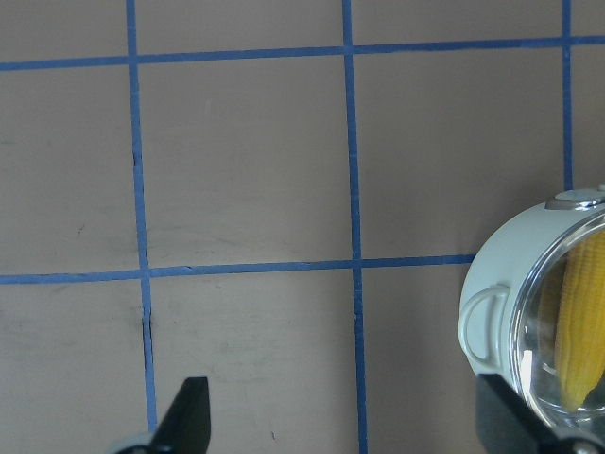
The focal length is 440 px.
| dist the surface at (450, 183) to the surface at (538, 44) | 0.182 m |
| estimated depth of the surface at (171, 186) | 0.491 m |
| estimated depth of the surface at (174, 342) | 0.497 m |
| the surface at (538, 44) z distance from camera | 0.485 m |
